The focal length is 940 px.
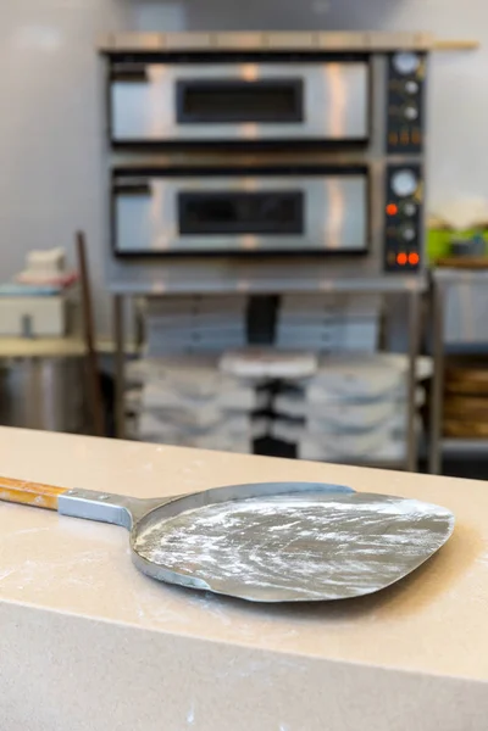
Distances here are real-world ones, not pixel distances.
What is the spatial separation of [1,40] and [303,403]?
1.89 metres

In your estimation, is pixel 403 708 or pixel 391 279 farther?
pixel 391 279

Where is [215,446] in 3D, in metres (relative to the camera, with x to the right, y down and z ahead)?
(-0.09, 0.26, 3.04)

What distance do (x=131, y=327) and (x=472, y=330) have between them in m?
1.37

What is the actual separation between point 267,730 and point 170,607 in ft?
0.35

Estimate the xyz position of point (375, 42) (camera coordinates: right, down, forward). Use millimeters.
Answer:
(405, -999, 2889)

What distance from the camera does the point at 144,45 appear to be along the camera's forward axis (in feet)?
9.48

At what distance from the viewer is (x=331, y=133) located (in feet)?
9.61

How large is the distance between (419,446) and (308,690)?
2.75 meters

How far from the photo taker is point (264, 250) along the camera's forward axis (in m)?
2.98

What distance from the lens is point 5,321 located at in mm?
3355

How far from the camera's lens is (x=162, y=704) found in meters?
0.62

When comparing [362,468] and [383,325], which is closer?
[362,468]

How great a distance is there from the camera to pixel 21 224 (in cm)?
373

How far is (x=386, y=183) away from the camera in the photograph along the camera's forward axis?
2.96 meters

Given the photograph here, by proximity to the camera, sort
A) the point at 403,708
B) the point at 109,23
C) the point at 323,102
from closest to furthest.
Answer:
the point at 403,708 < the point at 323,102 < the point at 109,23

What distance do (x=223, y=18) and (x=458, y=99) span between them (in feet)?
3.10

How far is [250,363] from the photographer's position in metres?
2.98

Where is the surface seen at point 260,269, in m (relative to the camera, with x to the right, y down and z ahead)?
(0.05, -0.31, 3.01)

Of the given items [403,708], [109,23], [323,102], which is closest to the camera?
[403,708]

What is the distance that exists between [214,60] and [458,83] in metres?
1.11

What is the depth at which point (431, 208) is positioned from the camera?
11.5 feet

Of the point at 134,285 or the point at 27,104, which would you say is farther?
the point at 27,104
